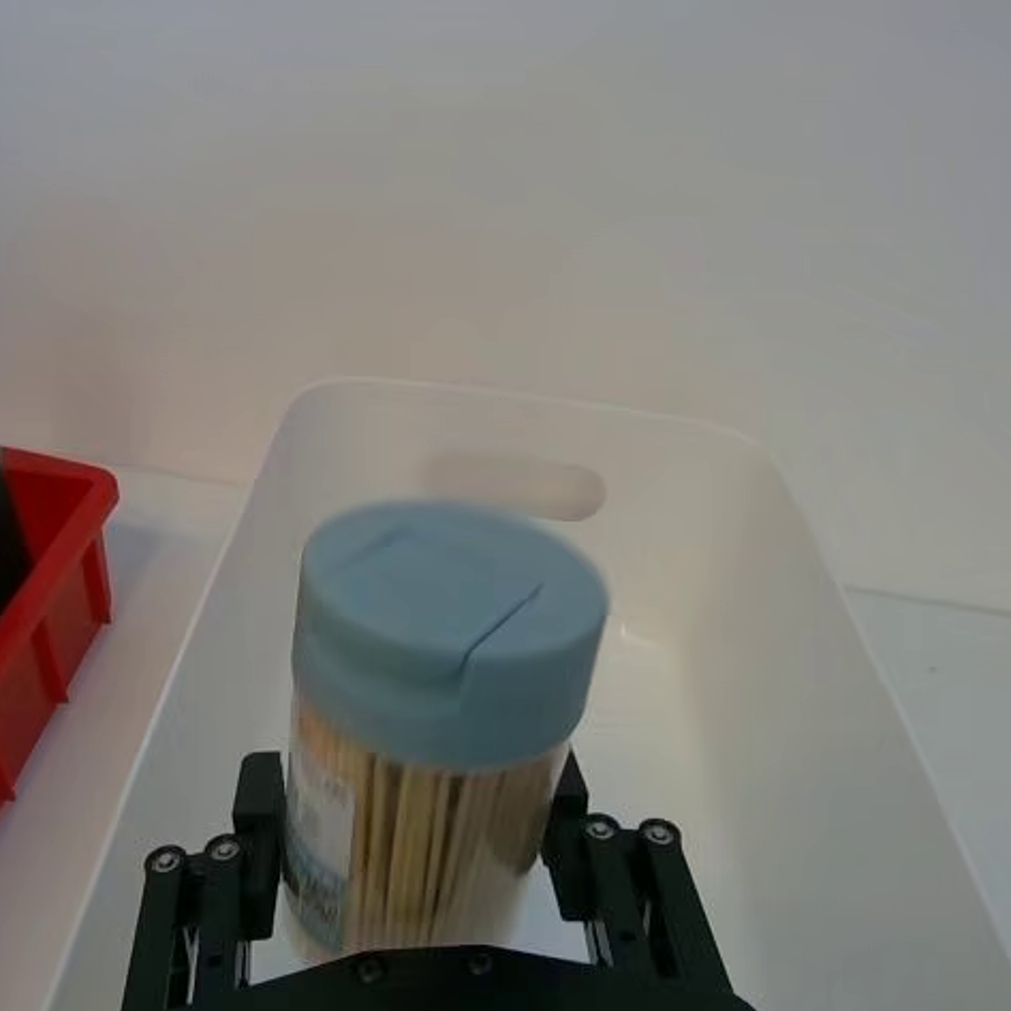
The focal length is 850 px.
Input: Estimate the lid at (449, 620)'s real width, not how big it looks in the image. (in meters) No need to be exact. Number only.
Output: 0.04
